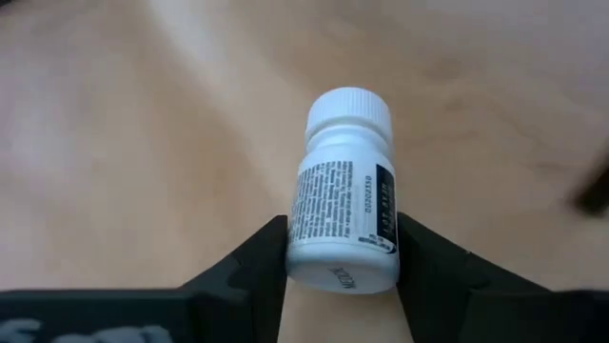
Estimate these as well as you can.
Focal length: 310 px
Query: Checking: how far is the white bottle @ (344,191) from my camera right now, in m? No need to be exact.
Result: 0.09 m
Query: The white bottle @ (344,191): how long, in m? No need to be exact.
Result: 0.07 m
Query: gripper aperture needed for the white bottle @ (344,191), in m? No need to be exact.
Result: 0.03 m
